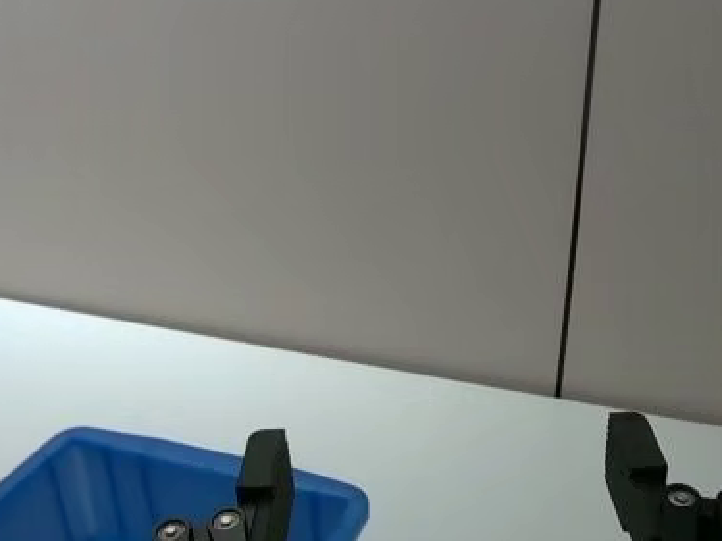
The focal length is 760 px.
How big is the depth gap between the spot at column 597, row 362 and the spot at column 592, row 6? Give it in mm. Just the number.
96
Tell me how far it is between the spot at column 459, row 457 and the spot at column 592, row 6. Give it in mm. Just the number.
299
The spot at column 218, row 89 is how far from the spot at column 665, row 310? Give it in mm. Just the number.
359
Checking: how far is the spot at column 680, row 359 from my camera right now? Give it in mm. Just the number.
517
Say the depth of the spot at column 459, row 457. Give it in mm. Just the number.
501
what's the real distance the spot at column 680, row 359 to the spot at column 534, row 158
Give it in mm. Just the number.
176
What's the range from the camera to the spot at column 218, row 89? Give it in mm. Just the number.
568
Work out how far the spot at column 665, row 310 is from the camera's viewpoint. Give it in mm. Just the number.
507
